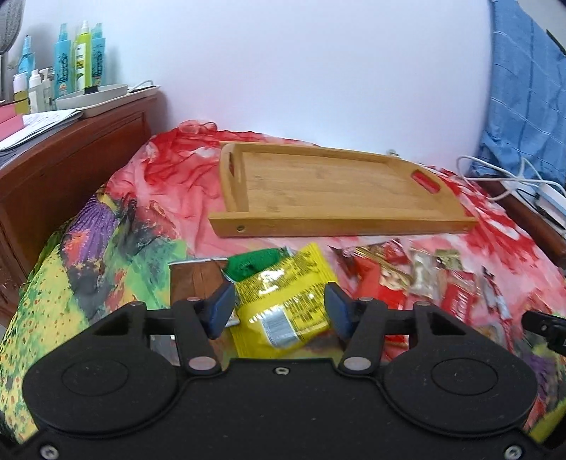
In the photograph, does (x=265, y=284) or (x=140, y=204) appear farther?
(x=140, y=204)

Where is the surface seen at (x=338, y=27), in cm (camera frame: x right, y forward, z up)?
(14.2, 50.9, 48.3)

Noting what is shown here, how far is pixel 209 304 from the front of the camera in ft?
0.334

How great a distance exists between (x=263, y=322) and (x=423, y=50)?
749mm

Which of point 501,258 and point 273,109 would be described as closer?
point 501,258

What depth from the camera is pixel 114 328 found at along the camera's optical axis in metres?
0.074

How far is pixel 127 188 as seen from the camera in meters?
0.337

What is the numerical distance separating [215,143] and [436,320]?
546 mm

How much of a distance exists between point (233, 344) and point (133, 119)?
1.669ft

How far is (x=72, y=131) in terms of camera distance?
27.2 centimetres

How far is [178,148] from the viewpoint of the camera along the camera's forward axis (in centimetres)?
50.4

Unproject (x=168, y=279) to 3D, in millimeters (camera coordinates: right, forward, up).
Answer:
(-100, 215, -50)

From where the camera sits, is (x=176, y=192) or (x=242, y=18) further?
(x=242, y=18)

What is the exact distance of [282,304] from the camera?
17.8cm

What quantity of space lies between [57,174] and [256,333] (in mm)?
344

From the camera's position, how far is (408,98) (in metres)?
0.604

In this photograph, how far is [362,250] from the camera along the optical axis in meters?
0.244
